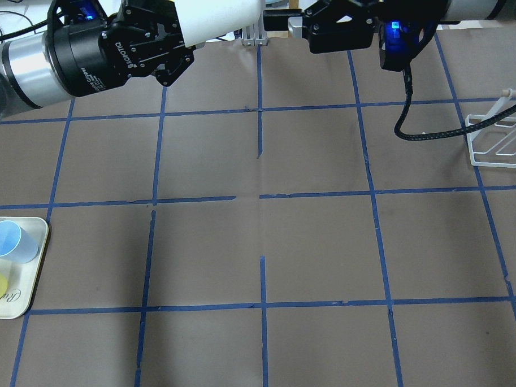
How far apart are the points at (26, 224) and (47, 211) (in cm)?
5.0
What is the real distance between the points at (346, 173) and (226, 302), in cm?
39.2
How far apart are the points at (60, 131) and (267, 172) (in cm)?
53.3
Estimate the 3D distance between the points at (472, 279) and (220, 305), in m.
0.504
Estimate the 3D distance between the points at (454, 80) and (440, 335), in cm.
62.5
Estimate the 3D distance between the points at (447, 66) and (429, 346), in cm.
68.6
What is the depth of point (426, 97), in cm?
96.7
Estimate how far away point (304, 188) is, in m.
0.888
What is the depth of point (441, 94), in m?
0.972
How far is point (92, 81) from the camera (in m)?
0.431
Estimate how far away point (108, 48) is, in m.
0.425
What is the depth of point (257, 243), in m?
0.839
